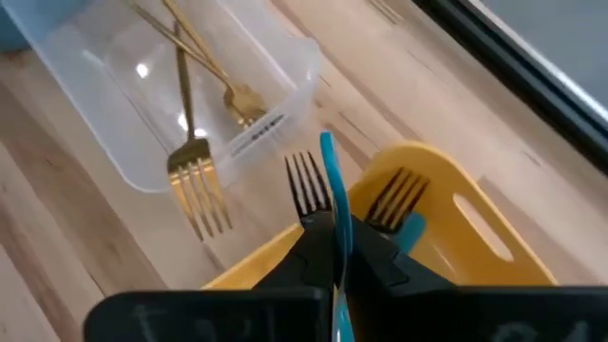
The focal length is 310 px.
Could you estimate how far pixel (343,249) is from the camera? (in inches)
roughly 3.3 inches
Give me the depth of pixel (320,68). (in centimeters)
roughly 26.8 centimeters
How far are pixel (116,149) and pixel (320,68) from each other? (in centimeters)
roughly 19.0 centimeters
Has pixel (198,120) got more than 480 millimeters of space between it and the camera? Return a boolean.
false
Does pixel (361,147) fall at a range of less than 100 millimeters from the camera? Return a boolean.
false
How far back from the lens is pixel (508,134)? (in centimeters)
roughly 24.8 centimeters
